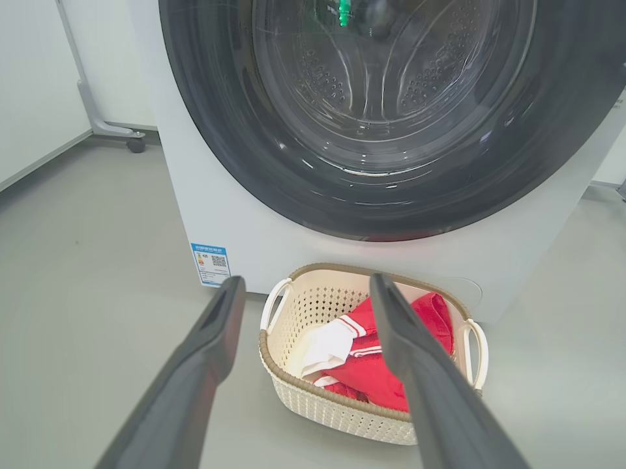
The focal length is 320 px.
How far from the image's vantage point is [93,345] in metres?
0.470

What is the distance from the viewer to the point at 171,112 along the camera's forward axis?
423mm

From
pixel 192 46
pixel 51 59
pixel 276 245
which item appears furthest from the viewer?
pixel 51 59

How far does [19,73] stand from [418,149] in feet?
3.327

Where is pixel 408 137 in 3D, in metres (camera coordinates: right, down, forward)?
(0.126, -0.128, 0.426)

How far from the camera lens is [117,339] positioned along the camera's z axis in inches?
19.12

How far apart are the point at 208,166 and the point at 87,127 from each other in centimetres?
86.1

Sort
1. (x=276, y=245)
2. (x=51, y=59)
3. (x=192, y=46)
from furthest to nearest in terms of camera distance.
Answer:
(x=51, y=59)
(x=276, y=245)
(x=192, y=46)

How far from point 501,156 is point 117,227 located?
0.713 meters

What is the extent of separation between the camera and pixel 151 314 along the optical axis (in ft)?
1.746

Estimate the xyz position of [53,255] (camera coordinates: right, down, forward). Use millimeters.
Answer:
(-499, 39, 585)

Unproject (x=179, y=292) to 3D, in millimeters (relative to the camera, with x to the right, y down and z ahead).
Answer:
(-245, 108, 577)

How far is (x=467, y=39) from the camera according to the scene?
0.363m

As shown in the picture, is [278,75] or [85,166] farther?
[85,166]

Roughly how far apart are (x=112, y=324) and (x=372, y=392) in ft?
1.391

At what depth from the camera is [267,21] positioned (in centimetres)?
38.1

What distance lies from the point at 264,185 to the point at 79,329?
14.98 inches

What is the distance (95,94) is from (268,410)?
1.086 metres

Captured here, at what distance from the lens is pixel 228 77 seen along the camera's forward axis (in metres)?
0.392

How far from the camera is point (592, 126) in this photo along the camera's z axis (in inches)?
12.39

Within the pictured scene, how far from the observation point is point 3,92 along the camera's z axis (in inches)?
29.67

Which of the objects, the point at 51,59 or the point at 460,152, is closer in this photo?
the point at 460,152
